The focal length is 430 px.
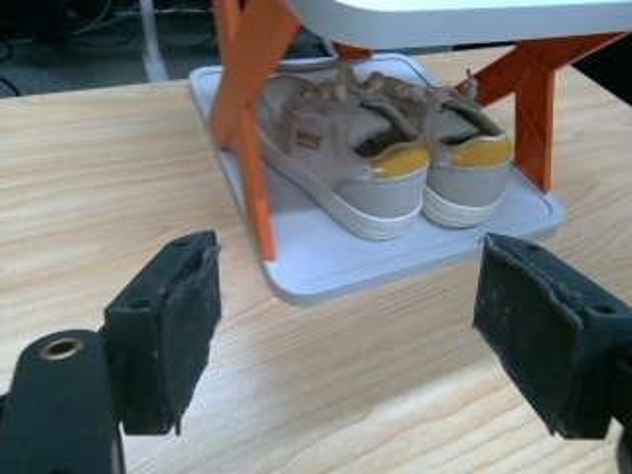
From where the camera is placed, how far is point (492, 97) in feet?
1.218

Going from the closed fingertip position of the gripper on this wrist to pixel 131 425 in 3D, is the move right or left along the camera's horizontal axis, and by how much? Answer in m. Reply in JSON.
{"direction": "left", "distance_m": 0.039}

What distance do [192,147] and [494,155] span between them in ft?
0.730

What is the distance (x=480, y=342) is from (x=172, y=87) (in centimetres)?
33.0

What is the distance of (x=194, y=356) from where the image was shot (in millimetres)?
86

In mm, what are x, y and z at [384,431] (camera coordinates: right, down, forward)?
(35, 100, 221)

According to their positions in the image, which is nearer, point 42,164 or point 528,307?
point 528,307

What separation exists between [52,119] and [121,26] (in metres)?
1.733

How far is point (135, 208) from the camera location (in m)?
0.290

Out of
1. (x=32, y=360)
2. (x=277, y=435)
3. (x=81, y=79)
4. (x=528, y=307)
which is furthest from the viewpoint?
(x=81, y=79)

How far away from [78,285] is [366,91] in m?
0.215

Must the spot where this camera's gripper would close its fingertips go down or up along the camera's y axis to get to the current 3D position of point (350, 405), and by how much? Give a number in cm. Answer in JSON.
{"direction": "down", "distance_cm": 8.2}

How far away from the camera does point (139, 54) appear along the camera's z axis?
164.2cm

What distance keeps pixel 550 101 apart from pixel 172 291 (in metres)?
0.346

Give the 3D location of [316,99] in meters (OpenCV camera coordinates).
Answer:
(0.001, -0.091, 0.284)

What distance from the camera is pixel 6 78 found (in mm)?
1436

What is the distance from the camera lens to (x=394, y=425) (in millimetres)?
223

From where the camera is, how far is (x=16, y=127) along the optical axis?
0.323 m

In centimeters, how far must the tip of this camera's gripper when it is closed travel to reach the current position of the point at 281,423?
13.5

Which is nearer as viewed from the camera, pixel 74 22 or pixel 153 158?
pixel 153 158

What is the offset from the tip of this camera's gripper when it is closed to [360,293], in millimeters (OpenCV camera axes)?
(21, 28, 159)

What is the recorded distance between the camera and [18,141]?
0.314m

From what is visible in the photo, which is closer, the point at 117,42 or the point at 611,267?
the point at 611,267

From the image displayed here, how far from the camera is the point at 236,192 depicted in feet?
0.975

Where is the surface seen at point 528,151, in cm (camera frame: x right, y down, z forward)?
(17.4, -7.0, 35.3)

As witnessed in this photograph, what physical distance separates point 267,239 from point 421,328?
0.109 meters

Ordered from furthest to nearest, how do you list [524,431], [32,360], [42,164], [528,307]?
[42,164] > [524,431] > [528,307] > [32,360]
